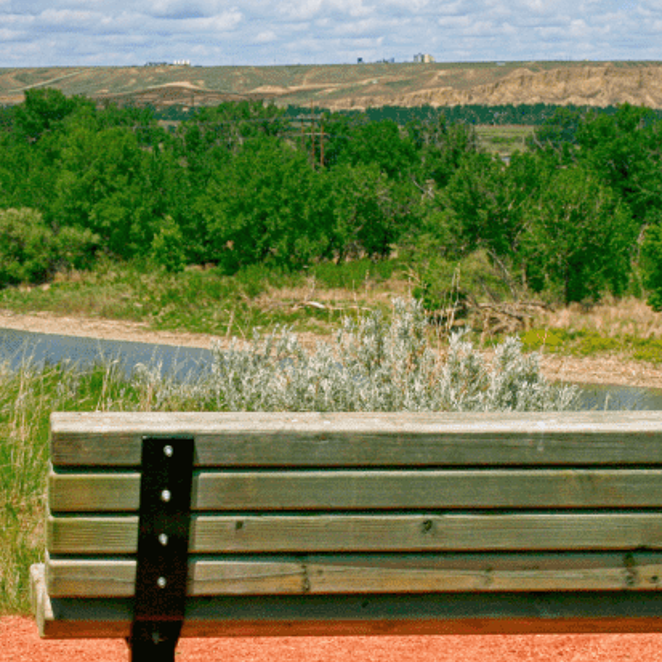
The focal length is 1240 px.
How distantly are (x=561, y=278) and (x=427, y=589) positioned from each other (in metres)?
45.4

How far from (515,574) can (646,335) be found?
133 ft

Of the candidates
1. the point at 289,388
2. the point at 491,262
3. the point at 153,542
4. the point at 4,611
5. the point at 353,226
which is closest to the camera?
the point at 153,542

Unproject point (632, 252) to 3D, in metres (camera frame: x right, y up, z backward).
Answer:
(11.77, 3.19, -50.20)

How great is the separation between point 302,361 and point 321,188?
1896 inches

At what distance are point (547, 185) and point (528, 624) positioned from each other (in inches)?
1788

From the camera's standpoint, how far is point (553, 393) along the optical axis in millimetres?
9289

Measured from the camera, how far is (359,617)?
112 inches

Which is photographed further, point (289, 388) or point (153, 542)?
point (289, 388)

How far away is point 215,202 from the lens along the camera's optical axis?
56.6 meters

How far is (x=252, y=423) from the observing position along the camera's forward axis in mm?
2678

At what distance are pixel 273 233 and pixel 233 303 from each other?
22.6 ft

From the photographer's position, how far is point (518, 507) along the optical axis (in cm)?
276

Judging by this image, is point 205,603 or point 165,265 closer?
point 205,603

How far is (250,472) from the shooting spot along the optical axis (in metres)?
2.66

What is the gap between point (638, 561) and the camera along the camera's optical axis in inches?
113

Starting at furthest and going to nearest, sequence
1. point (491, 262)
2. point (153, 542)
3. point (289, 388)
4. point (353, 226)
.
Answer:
point (353, 226) → point (491, 262) → point (289, 388) → point (153, 542)

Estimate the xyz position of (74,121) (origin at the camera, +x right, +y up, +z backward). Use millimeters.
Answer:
(-16101, 13130, -76238)

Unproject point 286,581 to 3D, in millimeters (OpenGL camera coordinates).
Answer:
(-101, -527, -2744)

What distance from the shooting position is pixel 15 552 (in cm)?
569

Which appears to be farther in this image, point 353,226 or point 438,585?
point 353,226

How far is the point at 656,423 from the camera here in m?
2.83

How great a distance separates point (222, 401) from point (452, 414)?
20.4 feet
